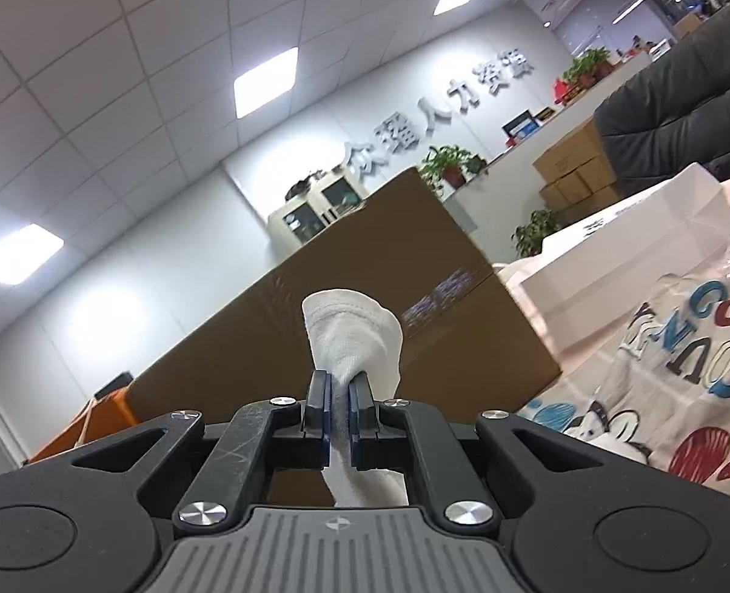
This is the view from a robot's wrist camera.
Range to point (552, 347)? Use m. 0.51
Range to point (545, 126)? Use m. 2.84
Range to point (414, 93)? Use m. 4.33
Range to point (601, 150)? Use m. 2.15
